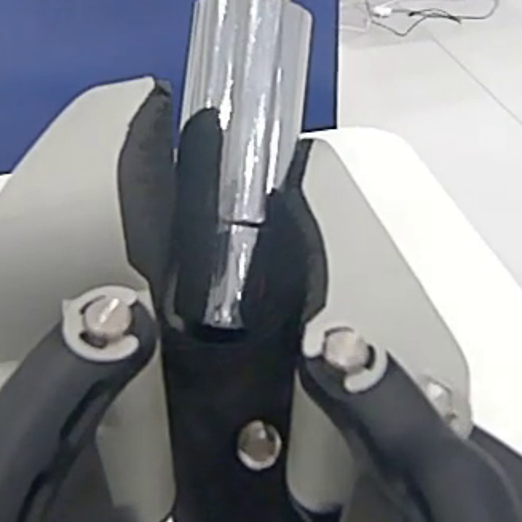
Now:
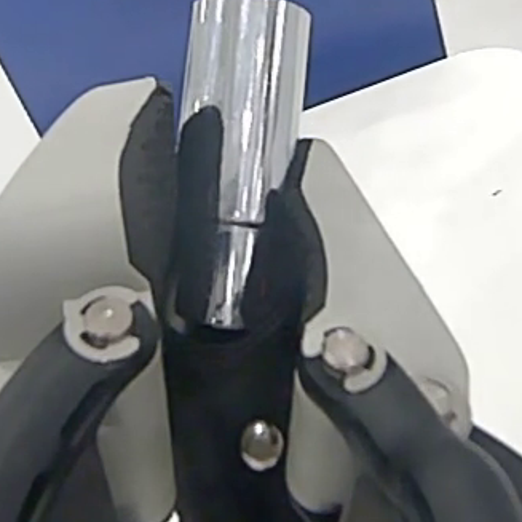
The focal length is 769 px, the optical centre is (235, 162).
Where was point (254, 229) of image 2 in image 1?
moved
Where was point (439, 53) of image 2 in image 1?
[331, 121]
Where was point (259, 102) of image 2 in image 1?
moved
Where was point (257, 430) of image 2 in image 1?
moved
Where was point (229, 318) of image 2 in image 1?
moved
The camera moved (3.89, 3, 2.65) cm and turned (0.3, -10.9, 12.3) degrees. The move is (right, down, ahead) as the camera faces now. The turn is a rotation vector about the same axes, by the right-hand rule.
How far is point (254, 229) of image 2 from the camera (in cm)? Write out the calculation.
In image 1: it moved, so can't triangulate
Estimated depth ≈ 11.1 cm
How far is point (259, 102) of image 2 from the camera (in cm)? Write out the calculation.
In image 1: it moved, so can't triangulate
Estimated depth ≈ 11.5 cm
